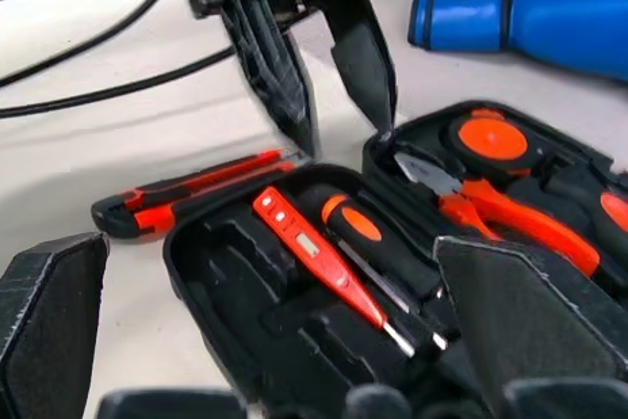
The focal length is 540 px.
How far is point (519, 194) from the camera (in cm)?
32.5
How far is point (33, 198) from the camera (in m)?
0.350
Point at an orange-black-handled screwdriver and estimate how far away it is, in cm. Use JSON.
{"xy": [272, 206], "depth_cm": 30.8}
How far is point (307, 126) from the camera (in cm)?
27.1
